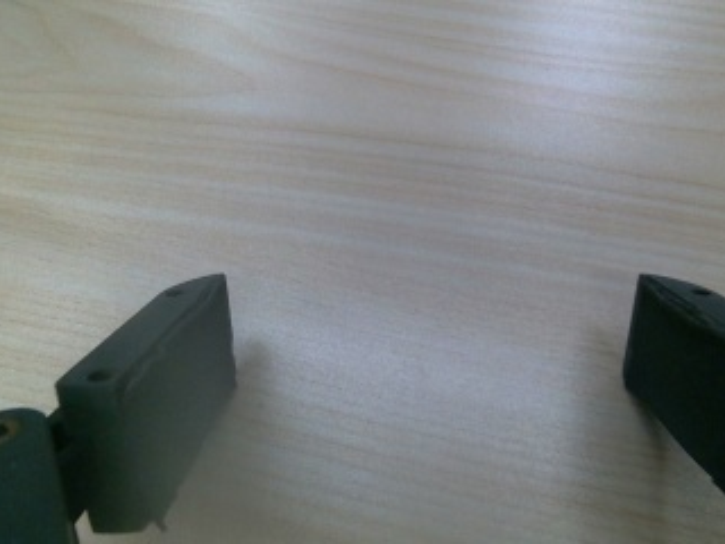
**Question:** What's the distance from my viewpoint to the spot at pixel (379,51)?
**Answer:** It's 163 millimetres away.

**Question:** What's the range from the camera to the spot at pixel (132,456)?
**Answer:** Looks like 66 millimetres.

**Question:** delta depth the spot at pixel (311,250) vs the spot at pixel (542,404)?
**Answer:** It's 22 millimetres farther away.

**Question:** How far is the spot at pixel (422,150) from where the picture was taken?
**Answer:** The camera is 142 millimetres from the spot at pixel (422,150).

